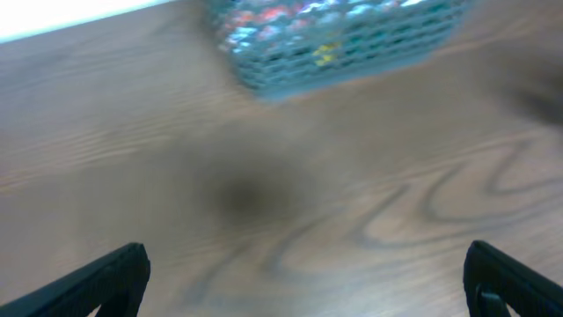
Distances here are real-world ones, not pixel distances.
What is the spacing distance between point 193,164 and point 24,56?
0.424 meters

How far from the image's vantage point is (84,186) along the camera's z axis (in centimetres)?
39.9

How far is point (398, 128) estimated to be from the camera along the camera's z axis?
42.3 centimetres

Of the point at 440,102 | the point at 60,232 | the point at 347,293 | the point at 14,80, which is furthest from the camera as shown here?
the point at 14,80

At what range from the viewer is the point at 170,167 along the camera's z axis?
0.408 metres

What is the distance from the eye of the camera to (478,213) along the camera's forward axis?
360 millimetres

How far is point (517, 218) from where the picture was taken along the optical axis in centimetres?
35.5

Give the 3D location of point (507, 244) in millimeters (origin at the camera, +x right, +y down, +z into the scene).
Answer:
(270, 103, 342)

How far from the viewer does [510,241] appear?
342mm

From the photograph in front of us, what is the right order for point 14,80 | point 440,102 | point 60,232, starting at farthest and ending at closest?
point 14,80 > point 440,102 > point 60,232

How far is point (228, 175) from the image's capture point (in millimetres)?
398

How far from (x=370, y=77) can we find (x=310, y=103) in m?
0.113

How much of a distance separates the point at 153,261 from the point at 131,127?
214mm

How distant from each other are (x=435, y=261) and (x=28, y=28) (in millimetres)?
807

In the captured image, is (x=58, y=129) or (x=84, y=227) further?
(x=58, y=129)

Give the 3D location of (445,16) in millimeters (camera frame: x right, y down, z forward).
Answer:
(220, -194, 384)

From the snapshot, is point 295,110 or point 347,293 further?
point 295,110

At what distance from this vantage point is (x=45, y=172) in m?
0.412

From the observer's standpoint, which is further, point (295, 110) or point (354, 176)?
point (295, 110)

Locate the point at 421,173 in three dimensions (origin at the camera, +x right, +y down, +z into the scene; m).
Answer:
(0.189, 0.020, 0.388)

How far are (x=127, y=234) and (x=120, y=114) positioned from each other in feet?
0.655

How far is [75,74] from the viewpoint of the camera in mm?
501

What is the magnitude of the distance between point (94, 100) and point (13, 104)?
0.457 ft
